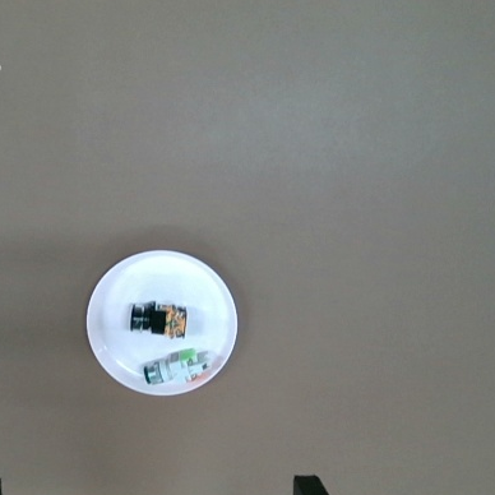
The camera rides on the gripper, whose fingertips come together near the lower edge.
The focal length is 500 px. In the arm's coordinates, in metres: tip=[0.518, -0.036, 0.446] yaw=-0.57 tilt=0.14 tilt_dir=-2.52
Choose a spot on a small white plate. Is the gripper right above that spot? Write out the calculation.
Small white plate: at (170, 278)
Going straight down, the gripper lands at: (186, 267)
Offset right in the image: about -0.021 m
Offset up in the image: about -0.014 m
Image right, in the arm's axes = (cos(yaw), sin(yaw)) = (cos(-0.57), sin(-0.57)) = (0.842, -0.540)
Image up, in the arm's axes = (-sin(yaw), cos(yaw)) = (0.540, 0.842)
Move = offset right * image right + offset up * image up = -0.021 * (0.842, -0.540) + (-0.014) * (0.540, 0.842) = (-0.025, 0.000) m
Target = tip + move = (0.518, -0.036) + (-0.025, 0.000) = (0.493, -0.036) m
Length of the move = sqrt((-0.025)^2 + 0.000^2) = 0.025 m
Lined up (within 0.02 m)? 0.025 >= 0.02, so no
